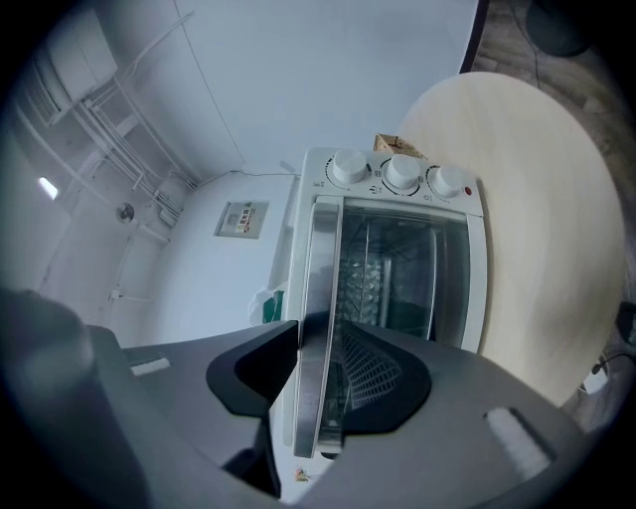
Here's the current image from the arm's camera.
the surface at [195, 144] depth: 1.25 m.
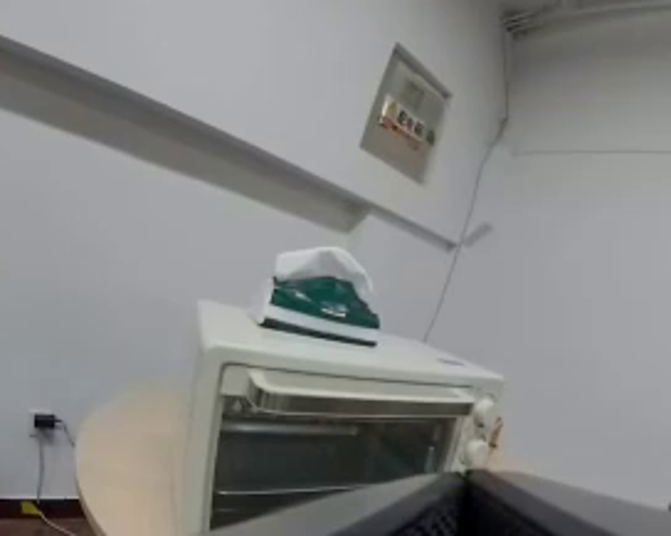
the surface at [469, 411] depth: 0.45 m.
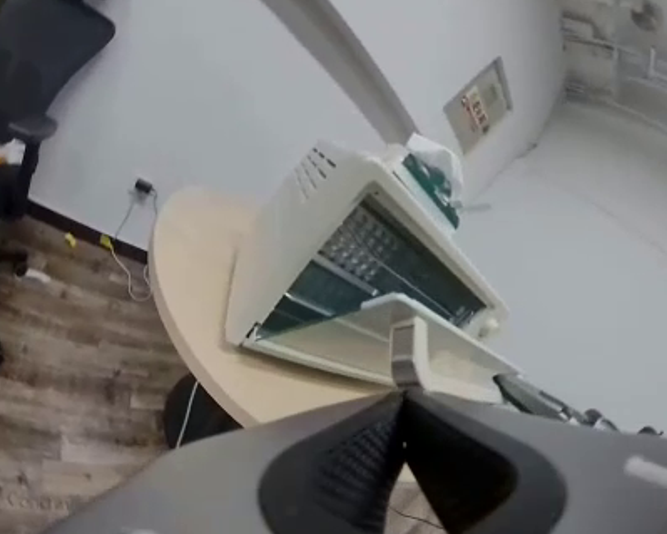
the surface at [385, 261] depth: 0.32 m.
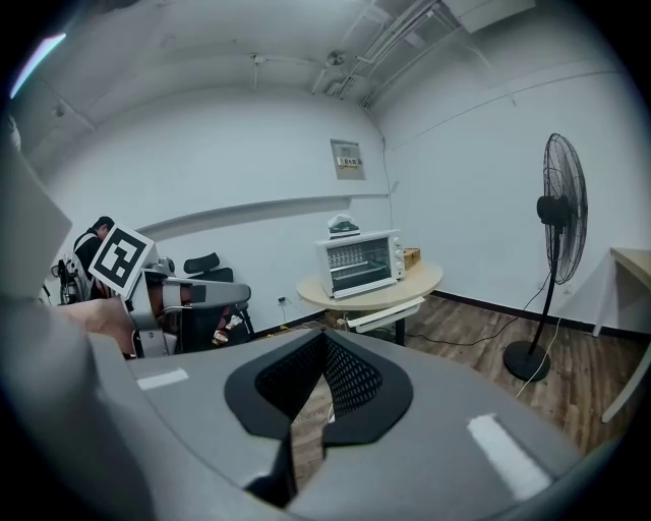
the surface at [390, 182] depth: 2.05 m.
